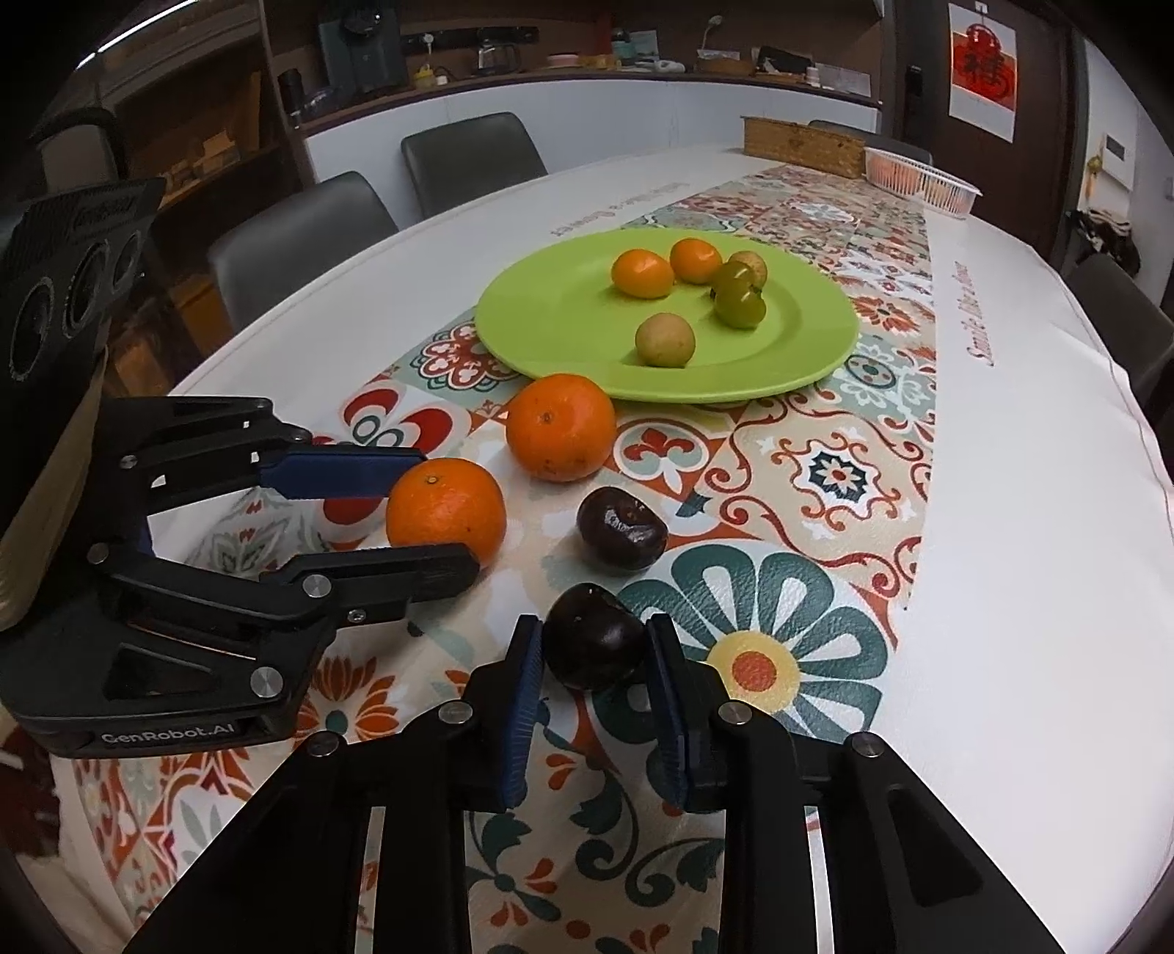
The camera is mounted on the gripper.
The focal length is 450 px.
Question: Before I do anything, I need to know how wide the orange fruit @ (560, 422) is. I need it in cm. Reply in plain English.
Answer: It's about 3.9 centimetres across.

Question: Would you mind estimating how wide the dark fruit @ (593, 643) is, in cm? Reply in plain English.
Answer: roughly 2.6 centimetres

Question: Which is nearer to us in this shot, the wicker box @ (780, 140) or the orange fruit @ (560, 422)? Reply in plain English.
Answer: I'd say the orange fruit.

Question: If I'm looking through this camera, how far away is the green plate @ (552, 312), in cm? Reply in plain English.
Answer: 24.8 centimetres, roughly.

